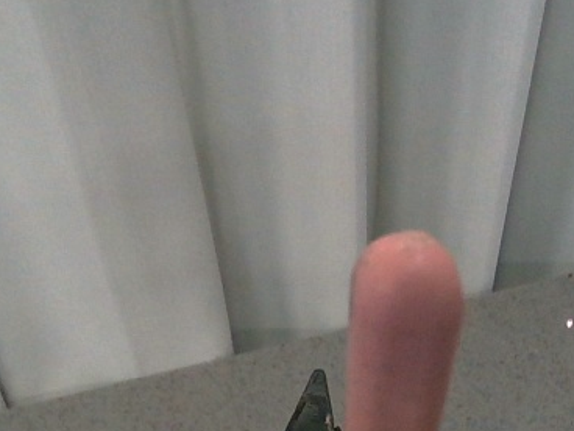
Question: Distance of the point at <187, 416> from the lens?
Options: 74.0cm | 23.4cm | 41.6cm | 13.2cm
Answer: 41.6cm

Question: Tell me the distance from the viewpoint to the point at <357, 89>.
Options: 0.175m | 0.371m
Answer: 0.371m

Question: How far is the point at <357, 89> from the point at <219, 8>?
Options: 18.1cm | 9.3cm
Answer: 9.3cm

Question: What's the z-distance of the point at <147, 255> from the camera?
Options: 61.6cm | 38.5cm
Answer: 38.5cm

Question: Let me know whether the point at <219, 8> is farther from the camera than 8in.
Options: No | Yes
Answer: Yes

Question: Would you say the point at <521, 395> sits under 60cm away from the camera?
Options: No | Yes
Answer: Yes

